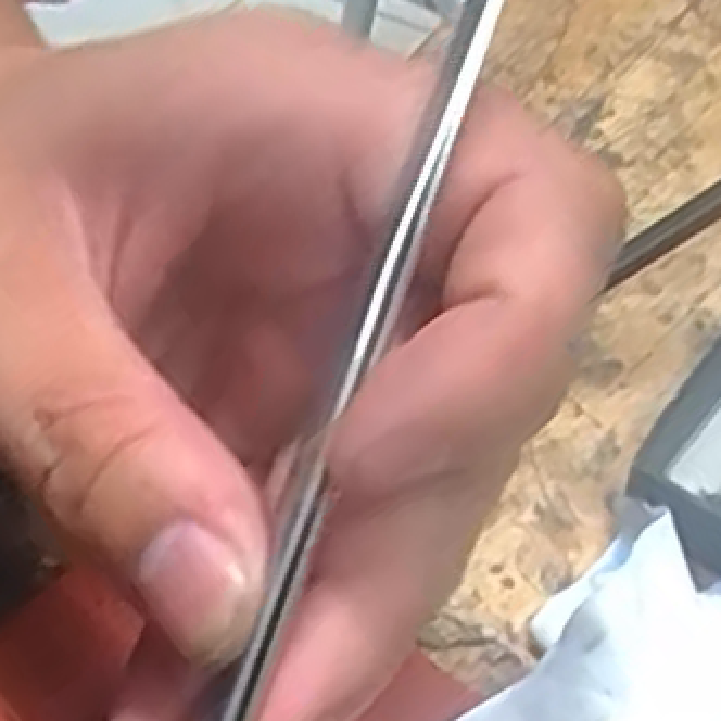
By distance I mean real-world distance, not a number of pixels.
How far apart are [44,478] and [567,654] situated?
3.25 inches

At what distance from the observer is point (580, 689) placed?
19.7 cm

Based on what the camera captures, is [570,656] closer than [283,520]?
No

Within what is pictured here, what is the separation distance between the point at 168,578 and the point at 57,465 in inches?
0.79

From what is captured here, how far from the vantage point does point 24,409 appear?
0.17 meters

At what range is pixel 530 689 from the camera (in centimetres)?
20.2

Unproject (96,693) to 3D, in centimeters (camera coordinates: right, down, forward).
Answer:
(-4.1, 5.1, 20.5)

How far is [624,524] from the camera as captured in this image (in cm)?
23.0

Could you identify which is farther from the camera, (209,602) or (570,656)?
(570,656)

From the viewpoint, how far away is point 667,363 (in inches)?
10.29

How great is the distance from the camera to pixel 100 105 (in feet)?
0.61

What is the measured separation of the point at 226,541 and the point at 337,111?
5.4cm

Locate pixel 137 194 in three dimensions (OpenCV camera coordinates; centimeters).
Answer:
(-3.0, -2.2, 18.4)

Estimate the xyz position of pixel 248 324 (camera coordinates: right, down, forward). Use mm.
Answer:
(-16, -5, 196)

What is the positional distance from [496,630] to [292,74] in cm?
9.7

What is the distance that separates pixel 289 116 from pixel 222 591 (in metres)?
0.06

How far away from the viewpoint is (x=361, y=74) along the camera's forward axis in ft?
0.56

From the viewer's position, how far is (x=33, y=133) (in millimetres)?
188

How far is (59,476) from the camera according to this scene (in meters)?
0.17
